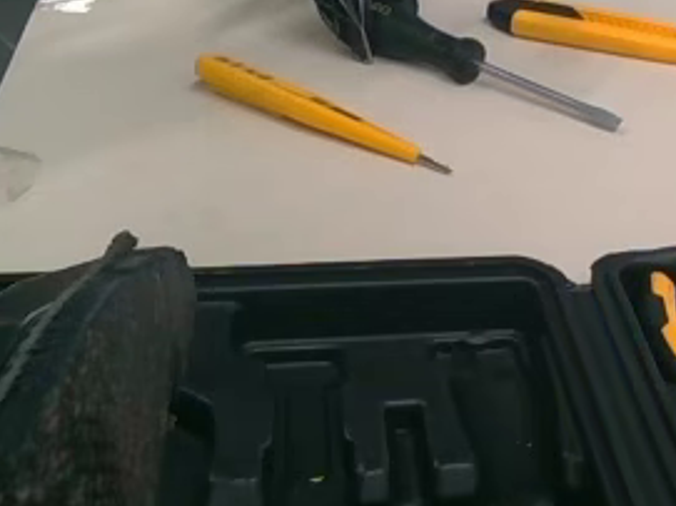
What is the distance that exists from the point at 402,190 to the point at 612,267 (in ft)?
0.370

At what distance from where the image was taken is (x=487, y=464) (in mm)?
254

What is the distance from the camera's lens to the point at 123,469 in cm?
8.1

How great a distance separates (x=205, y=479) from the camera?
0.847 ft

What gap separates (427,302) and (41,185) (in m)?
0.172

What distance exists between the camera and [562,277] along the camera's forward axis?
293 millimetres

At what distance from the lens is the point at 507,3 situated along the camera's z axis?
49.6cm

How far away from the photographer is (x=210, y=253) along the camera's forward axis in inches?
13.97

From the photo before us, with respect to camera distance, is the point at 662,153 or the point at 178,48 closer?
the point at 662,153

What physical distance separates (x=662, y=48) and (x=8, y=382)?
46.2cm

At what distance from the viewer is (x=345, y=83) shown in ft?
1.481

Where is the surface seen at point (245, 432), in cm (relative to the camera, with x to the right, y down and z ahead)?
(-2.3, 4.5, 26.1)

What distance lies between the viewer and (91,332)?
0.077m

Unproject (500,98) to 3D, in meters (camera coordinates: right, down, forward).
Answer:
(0.075, -0.073, 0.446)

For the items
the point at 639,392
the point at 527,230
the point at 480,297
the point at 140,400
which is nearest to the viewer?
the point at 140,400

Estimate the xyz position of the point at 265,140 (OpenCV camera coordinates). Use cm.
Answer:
(-3.0, -4.8, 41.4)

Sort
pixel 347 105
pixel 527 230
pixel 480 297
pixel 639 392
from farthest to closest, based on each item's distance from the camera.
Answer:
1. pixel 347 105
2. pixel 527 230
3. pixel 480 297
4. pixel 639 392

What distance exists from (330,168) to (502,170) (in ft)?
0.231

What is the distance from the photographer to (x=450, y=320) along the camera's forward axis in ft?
0.981

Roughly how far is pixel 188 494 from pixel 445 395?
0.231 feet

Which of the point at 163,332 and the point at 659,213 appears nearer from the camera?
the point at 163,332

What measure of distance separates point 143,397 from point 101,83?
38.5 centimetres

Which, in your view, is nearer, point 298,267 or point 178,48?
point 298,267
